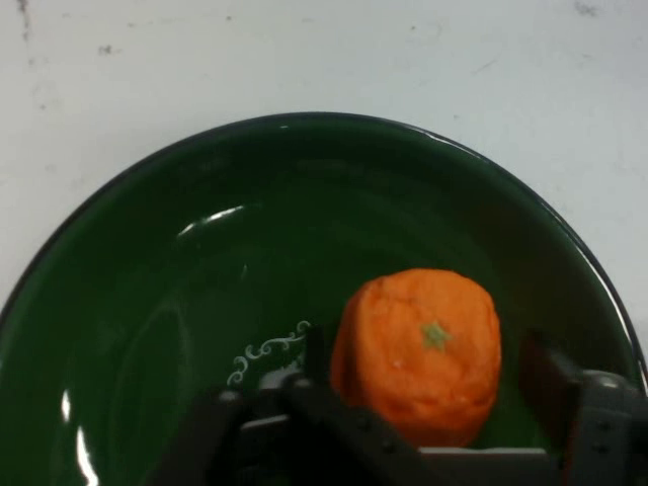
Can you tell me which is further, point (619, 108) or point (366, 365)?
point (619, 108)

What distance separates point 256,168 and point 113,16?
0.13 m

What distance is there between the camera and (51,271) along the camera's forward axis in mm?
219

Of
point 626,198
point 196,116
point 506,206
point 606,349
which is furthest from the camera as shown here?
point 196,116

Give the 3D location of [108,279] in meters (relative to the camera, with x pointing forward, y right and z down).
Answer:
(0.231, -0.081, 0.014)

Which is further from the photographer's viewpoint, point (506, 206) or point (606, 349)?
point (506, 206)

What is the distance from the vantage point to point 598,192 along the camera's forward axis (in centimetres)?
25.8

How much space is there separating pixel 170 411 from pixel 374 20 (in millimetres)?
201

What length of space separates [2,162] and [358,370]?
0.630 ft

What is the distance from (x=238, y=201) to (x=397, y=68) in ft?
0.34

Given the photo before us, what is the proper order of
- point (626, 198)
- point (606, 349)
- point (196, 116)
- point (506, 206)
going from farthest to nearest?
point (196, 116) > point (626, 198) > point (506, 206) > point (606, 349)

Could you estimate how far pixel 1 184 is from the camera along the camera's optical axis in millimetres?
270

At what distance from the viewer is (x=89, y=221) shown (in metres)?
0.22

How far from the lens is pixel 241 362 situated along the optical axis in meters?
0.23

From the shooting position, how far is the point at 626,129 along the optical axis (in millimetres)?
269

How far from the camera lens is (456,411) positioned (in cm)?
17.6

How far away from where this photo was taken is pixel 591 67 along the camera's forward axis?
283 mm

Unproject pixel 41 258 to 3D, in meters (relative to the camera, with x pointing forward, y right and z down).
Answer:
(0.218, -0.100, 0.006)

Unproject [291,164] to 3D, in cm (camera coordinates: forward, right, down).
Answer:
(24.7, -1.4, -3.1)

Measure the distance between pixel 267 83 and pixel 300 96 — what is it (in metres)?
0.02

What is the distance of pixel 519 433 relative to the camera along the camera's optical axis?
0.714ft

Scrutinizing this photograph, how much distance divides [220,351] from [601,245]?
0.16m

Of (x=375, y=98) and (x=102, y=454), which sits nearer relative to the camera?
(x=102, y=454)
